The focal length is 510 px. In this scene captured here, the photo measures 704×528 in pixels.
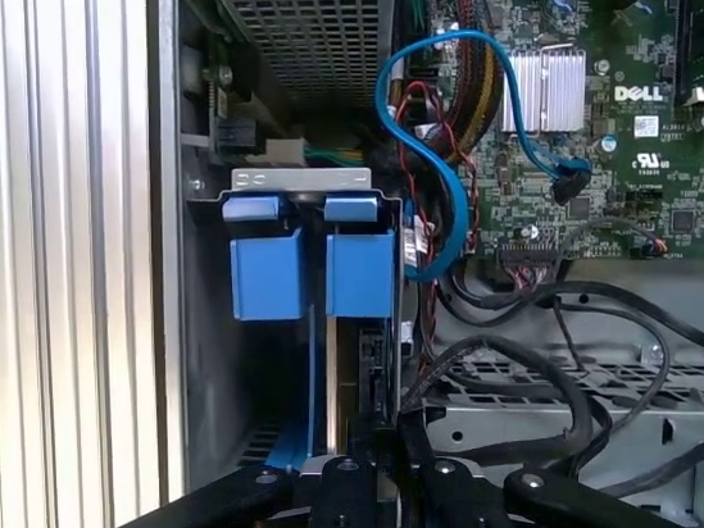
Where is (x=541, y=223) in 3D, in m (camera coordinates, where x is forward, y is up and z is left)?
(0.291, 0.023, -0.108)

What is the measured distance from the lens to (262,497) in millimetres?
95

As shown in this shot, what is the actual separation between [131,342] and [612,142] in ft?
1.020

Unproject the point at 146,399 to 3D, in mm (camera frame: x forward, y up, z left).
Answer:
(323, -88, 133)

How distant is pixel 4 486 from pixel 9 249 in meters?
0.159

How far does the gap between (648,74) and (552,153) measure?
0.221 feet

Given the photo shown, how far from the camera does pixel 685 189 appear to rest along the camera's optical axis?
0.946 feet

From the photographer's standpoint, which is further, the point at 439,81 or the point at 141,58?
the point at 141,58

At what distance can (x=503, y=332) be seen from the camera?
0.305 metres

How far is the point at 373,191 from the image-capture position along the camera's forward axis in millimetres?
160

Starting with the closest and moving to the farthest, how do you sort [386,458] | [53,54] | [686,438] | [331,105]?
[386,458] → [686,438] → [331,105] → [53,54]

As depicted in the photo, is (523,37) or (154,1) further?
(523,37)

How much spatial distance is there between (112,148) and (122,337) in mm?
121

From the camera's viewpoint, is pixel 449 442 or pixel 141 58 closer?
pixel 449 442

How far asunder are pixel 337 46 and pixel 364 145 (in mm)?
102

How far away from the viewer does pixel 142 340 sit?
1.057 feet

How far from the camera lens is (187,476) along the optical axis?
0.159 m

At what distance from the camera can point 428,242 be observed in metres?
0.240

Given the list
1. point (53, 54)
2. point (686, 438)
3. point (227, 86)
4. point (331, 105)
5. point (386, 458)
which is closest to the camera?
point (386, 458)

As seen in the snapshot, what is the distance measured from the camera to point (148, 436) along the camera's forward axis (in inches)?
12.76

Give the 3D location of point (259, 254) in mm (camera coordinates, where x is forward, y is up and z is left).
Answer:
(162, 3, 29)

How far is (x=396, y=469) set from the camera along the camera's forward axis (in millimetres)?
130

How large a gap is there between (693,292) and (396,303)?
0.762 feet
